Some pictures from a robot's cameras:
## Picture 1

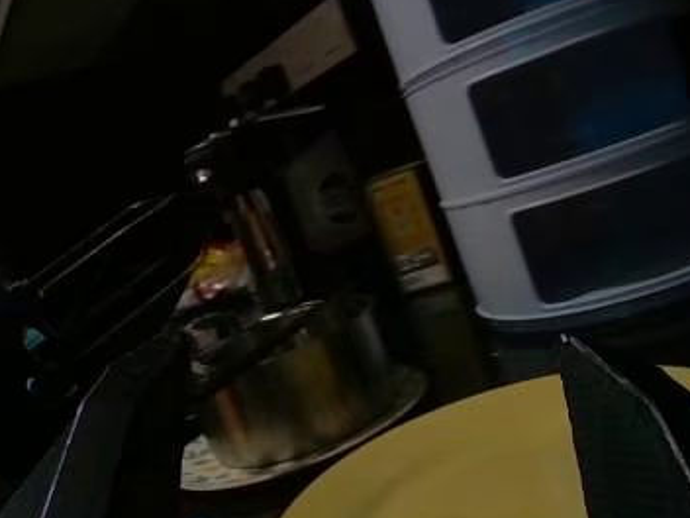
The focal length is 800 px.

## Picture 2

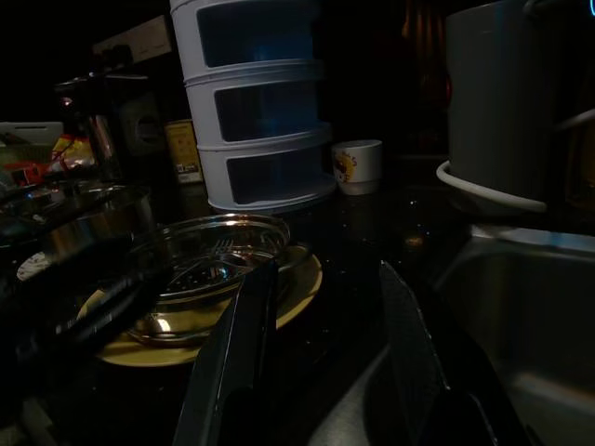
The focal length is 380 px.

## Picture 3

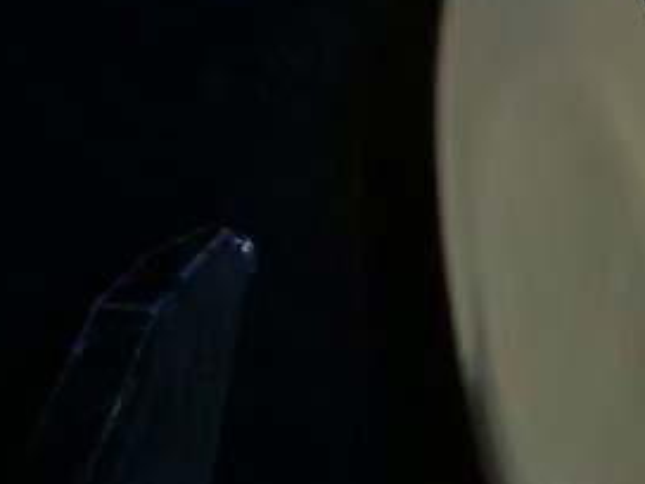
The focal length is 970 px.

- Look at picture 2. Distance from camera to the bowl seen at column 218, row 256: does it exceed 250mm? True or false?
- true
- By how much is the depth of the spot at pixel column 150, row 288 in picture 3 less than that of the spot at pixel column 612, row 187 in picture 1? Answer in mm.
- 473mm
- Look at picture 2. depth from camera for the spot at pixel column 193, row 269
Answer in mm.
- 350mm
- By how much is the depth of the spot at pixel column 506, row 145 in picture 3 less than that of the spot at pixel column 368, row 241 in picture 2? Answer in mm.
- 258mm
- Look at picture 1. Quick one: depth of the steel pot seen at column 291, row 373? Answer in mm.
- 512mm
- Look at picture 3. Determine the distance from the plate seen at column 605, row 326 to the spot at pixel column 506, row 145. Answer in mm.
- 56mm
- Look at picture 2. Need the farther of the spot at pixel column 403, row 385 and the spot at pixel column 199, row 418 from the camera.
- the spot at pixel column 403, row 385
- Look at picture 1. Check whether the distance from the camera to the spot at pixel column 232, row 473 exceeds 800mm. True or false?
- false
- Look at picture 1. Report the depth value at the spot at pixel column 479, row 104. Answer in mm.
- 594mm
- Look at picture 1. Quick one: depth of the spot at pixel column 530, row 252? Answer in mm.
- 607mm
